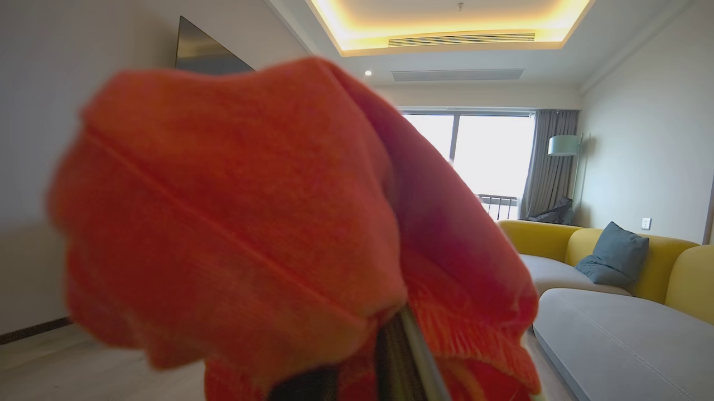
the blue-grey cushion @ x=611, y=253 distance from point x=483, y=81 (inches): 102.6
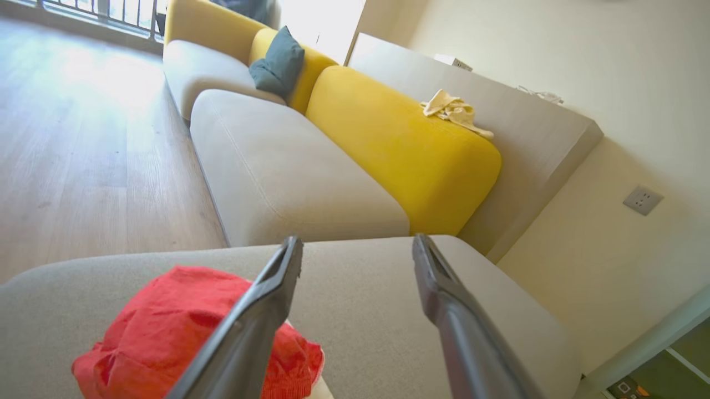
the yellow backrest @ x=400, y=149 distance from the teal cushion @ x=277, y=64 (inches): 40.4
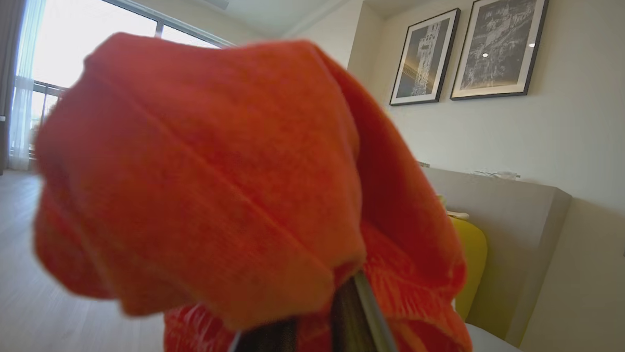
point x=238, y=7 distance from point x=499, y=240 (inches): 132.5
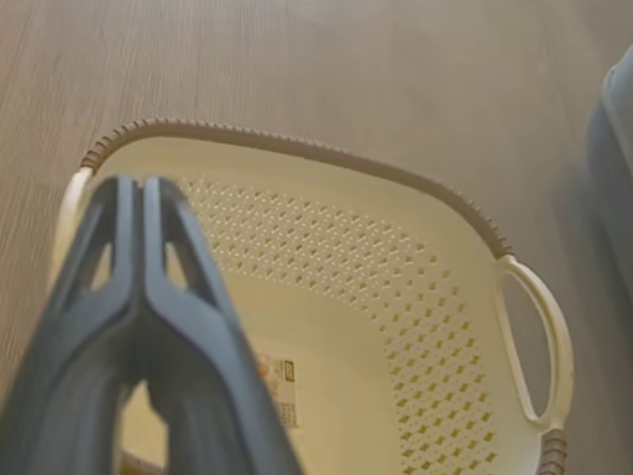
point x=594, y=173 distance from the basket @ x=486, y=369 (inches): 12.9
